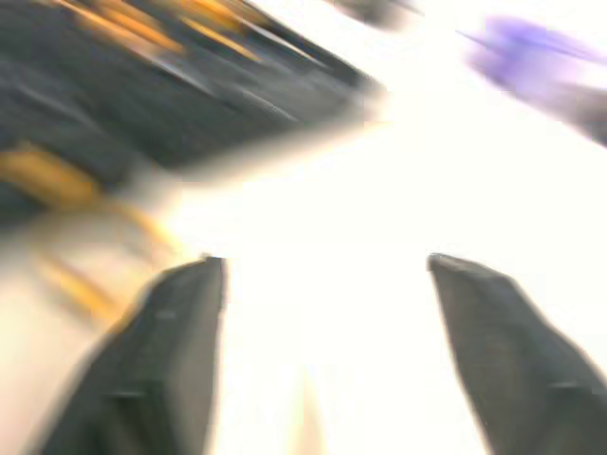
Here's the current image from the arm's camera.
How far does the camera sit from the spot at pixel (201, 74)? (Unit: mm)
Around 263 millimeters

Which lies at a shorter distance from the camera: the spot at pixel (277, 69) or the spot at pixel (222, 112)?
The spot at pixel (222, 112)

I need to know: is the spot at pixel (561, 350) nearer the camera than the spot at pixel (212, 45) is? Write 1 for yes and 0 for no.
1

